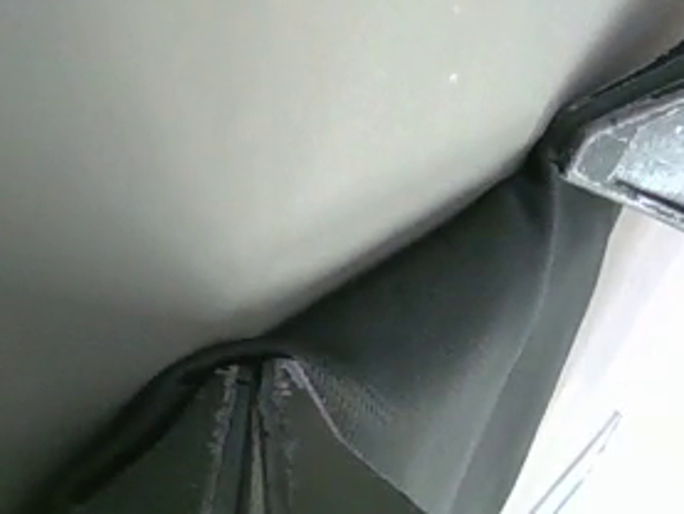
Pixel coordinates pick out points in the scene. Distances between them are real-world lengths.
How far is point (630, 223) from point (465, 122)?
200 millimetres

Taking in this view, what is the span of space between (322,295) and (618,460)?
0.818 m

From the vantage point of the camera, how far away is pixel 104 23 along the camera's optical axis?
91mm

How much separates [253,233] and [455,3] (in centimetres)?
5.0

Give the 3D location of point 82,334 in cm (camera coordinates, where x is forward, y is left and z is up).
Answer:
(11.7, 3.2, -1.0)

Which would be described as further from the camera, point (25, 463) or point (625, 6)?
point (625, 6)

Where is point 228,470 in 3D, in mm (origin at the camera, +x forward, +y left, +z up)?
(104, 12, -23)

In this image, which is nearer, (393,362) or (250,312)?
(250,312)

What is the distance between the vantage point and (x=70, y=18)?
0.087 meters

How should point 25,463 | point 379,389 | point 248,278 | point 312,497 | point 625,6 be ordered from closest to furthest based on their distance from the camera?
point 312,497 → point 25,463 → point 248,278 → point 379,389 → point 625,6

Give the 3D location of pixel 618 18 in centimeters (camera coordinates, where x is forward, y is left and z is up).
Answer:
(22.4, -6.2, 5.4)

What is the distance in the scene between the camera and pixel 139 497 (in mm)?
90

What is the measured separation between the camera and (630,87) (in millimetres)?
231

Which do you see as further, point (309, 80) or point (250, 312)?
point (250, 312)

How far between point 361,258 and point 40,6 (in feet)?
0.341

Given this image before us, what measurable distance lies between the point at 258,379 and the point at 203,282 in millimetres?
18

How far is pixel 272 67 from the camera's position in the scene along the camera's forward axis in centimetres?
12.0

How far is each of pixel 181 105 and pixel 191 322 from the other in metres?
0.040

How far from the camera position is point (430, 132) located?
17.4cm

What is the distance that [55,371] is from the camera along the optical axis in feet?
0.379

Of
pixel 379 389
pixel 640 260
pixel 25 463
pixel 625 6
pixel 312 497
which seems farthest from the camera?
pixel 640 260

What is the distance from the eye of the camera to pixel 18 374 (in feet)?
0.358

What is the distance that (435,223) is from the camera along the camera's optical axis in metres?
0.204
